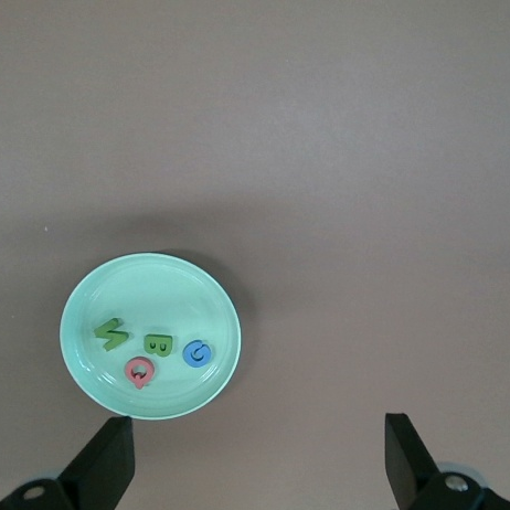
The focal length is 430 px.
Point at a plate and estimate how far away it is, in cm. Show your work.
Position in the image: (150, 328)
Edge pixels: (60, 336), (240, 336)
Span in pixels = 240 - 60 = 180 px
Actual span ≈ 19.7 cm
Distance = focal length · actual span / span in pixels = 430 · 19.7 / 180 = 47.1 cm
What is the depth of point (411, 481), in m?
0.115
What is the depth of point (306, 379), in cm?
53.0
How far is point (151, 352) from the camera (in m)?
0.497
